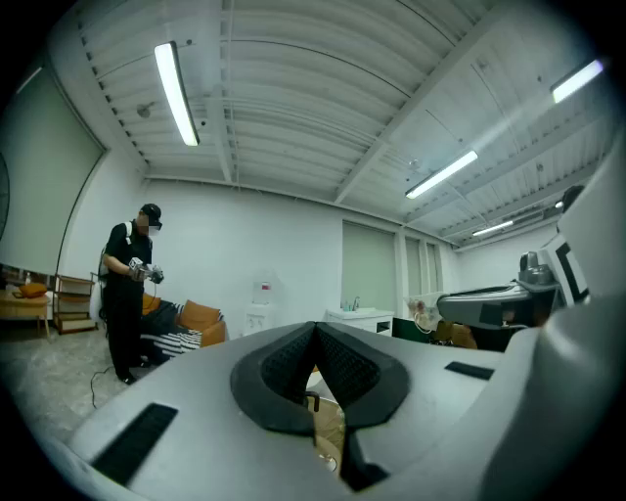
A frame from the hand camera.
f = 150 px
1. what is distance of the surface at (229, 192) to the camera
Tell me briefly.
Roughly 2.33 m from the viewpoint.
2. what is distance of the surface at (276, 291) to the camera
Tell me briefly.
Roughly 2.18 m from the viewpoint.
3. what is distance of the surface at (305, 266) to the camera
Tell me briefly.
Roughly 2.43 m from the viewpoint.
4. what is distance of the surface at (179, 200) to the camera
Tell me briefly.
Roughly 2.00 m from the viewpoint.
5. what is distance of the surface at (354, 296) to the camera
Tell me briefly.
Roughly 2.68 m from the viewpoint.
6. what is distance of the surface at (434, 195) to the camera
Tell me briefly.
Roughly 2.43 m from the viewpoint.
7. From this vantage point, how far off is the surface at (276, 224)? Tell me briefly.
2.46 m, roughly.
